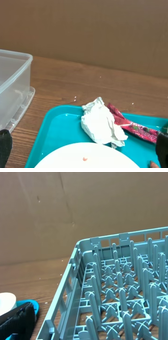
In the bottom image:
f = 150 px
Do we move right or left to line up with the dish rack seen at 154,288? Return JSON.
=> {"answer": "right"}
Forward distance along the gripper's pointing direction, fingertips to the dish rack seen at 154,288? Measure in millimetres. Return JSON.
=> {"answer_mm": 136}
